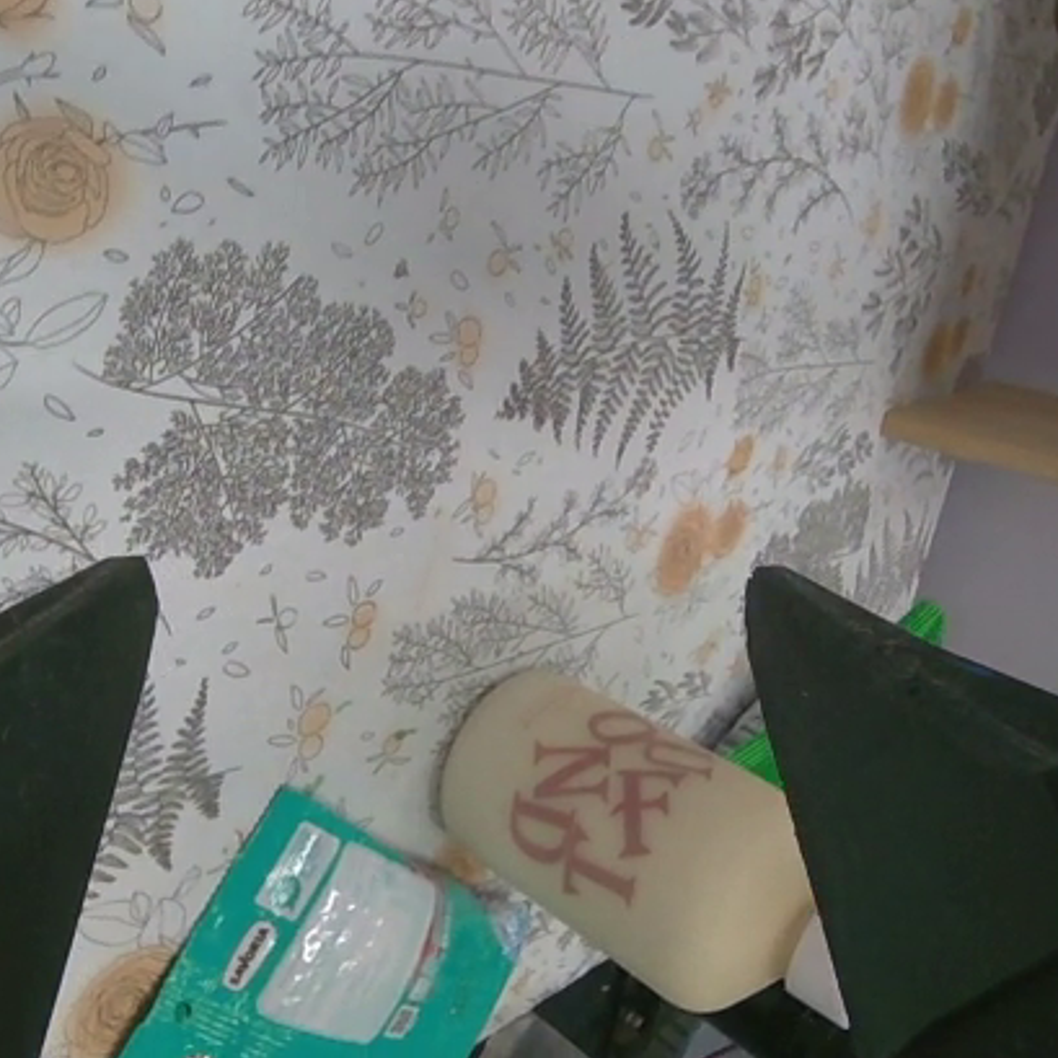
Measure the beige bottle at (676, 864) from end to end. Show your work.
Actual size: about 13.0 cm
Opposite edges: (467, 724), (796, 944)
Size in pixels = sqrt((796 - 467)^2 + (944 - 724)^2) = 396 px
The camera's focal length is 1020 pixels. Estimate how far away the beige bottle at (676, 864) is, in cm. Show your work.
Distance = focal length * actual size / size in pixels = 1020 * 13.0 / 396 = 33.5 cm
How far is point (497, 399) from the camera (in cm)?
34.3
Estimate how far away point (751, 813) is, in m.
0.324
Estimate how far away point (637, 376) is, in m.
0.400
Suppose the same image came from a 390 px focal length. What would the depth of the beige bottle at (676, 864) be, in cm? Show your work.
Distance = focal length * actual size / size in pixels = 390 * 13.0 / 396 = 12.8 cm
